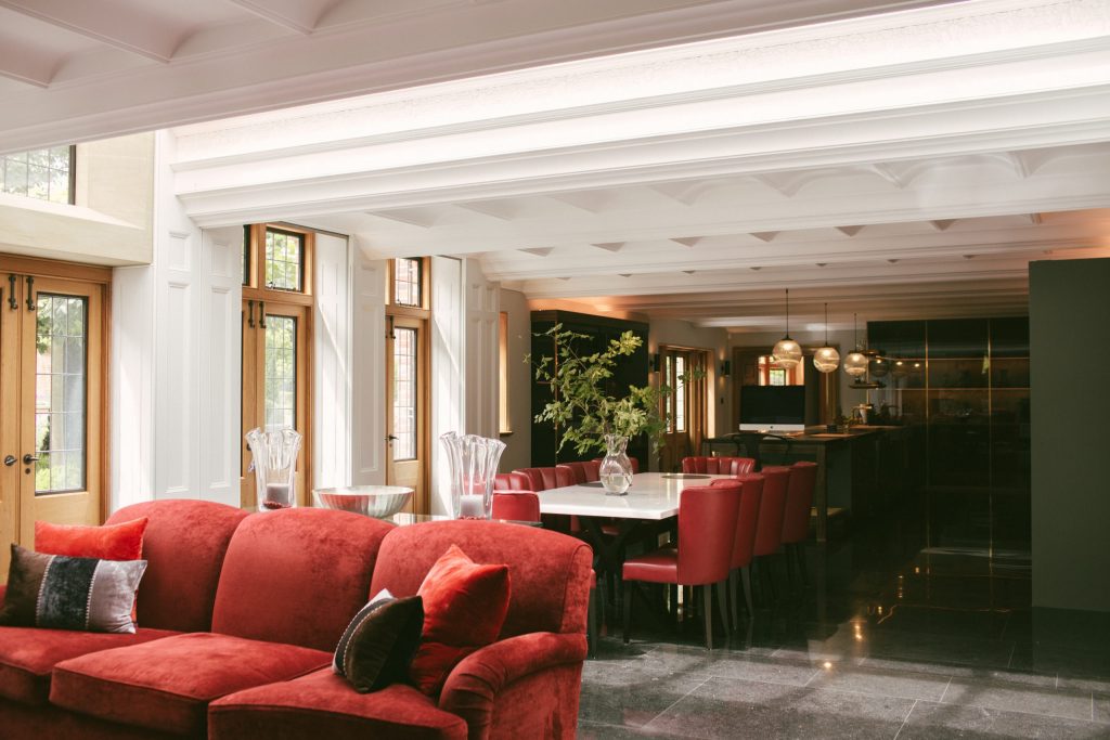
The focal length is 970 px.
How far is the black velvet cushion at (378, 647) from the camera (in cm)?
303.9
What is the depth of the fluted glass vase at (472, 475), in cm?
406.2
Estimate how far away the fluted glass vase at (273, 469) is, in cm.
456.2
